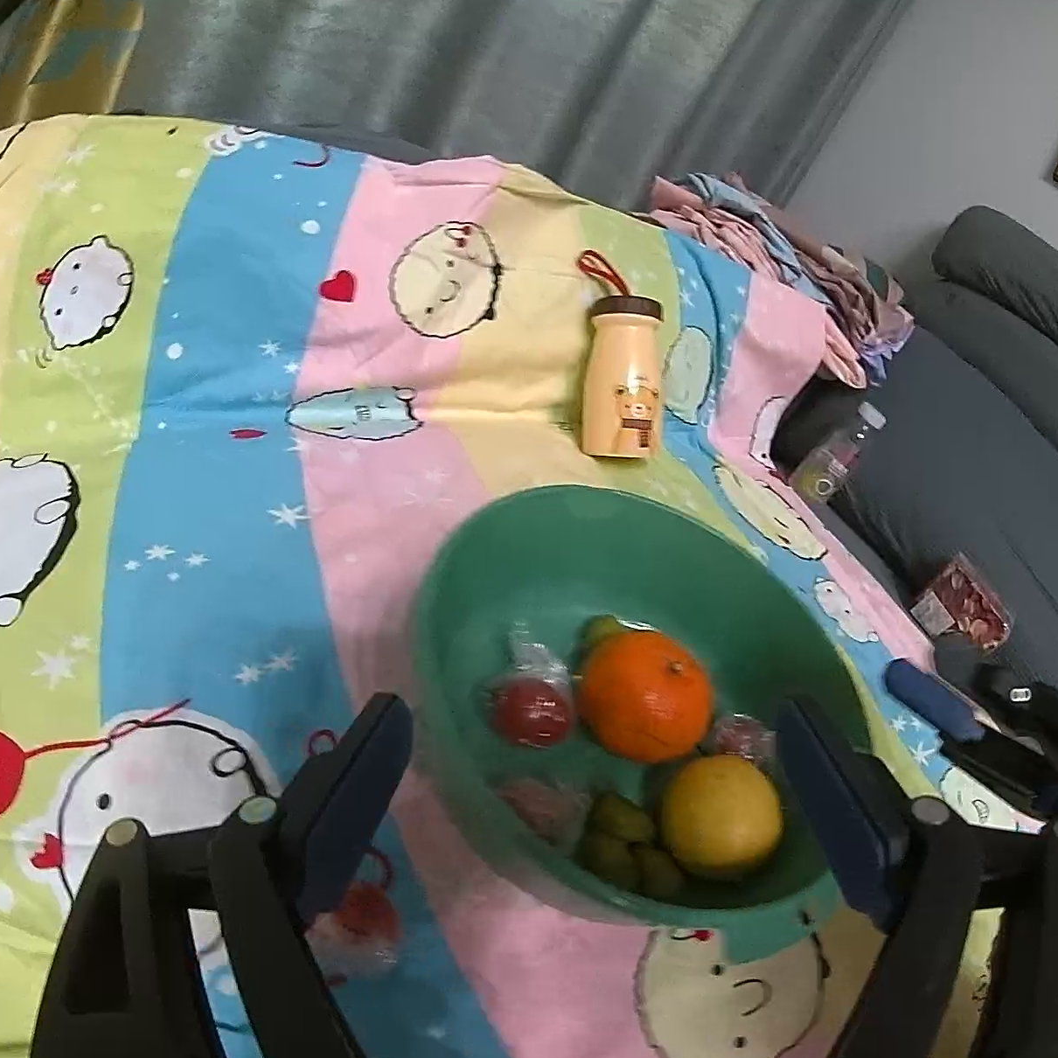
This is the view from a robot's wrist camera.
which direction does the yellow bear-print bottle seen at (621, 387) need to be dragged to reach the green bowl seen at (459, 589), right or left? left
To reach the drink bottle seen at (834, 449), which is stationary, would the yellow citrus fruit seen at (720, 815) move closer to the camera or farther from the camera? farther
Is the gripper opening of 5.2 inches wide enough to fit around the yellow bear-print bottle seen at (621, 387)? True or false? true
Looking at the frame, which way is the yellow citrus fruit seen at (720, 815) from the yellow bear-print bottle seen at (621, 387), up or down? down
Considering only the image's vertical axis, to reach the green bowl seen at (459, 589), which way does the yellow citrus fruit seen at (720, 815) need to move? up
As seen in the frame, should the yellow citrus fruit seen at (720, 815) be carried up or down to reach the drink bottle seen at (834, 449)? up
